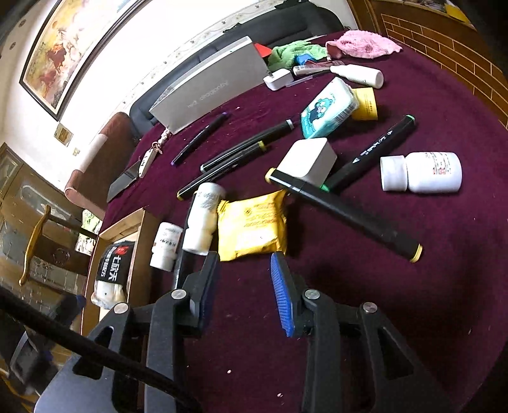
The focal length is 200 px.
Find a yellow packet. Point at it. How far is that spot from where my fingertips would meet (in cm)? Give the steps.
Where the fingertips would meet: at (245, 263), depth ≈ 12.9 cm
Yellow packet: at (251, 225), depth ≈ 18.6 cm
Forward = object depth - fingertip depth = 18.6 - 12.9 = 5.7 cm
Right of the fingertips ≈ 0.6 cm
Down from the fingertips ≈ -2.1 cm
Total distance = sqrt(forward^2 + right^2 + down^2) = sqrt(5.7^2 + 0.6^2 + (-2.1)^2) = 6.1 cm
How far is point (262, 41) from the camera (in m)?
0.943
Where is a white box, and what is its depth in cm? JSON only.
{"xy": [237, 68], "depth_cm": 31.3}
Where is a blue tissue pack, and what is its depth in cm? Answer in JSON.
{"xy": [336, 102], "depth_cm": 17.0}
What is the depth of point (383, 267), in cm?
12.4
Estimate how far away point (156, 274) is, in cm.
25.6
